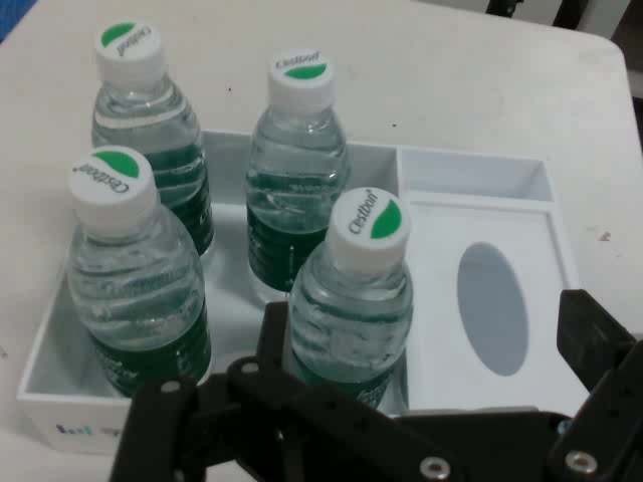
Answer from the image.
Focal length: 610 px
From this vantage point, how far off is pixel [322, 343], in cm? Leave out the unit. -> 27.0
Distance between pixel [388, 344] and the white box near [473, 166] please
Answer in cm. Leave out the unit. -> 19.6
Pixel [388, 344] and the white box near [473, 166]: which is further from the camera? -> white box near [473, 166]
